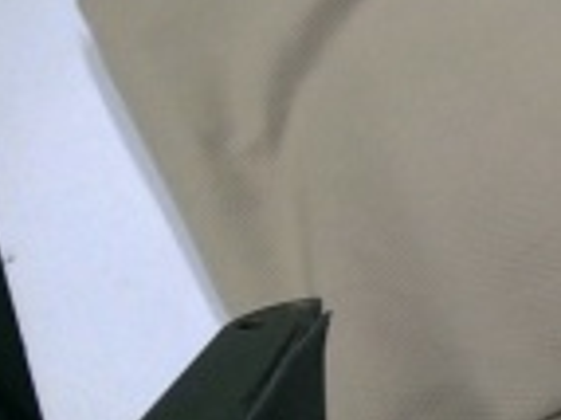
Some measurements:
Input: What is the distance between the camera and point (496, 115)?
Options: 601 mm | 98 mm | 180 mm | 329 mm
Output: 180 mm
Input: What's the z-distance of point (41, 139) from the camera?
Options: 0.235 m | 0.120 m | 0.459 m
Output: 0.235 m
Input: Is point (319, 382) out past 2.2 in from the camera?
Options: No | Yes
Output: Yes
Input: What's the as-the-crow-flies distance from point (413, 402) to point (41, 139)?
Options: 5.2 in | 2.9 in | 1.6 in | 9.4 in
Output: 5.2 in
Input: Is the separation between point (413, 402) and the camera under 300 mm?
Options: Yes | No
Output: Yes
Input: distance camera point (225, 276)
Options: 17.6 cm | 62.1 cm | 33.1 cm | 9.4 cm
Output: 17.6 cm
